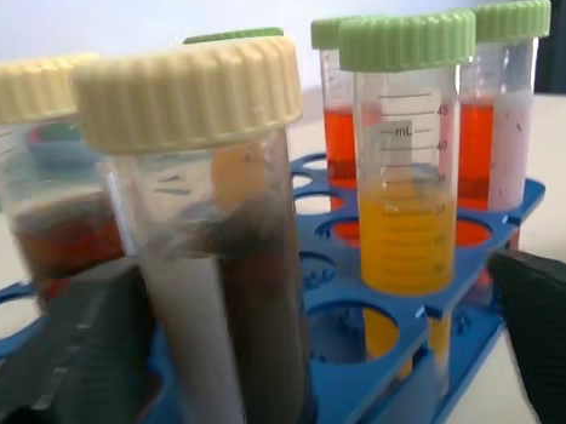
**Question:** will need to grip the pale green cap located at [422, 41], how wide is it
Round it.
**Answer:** 0.01 m

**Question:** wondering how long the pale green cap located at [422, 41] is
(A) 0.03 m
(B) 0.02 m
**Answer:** A

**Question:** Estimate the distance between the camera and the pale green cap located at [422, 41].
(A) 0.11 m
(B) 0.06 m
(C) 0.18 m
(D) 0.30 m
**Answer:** A

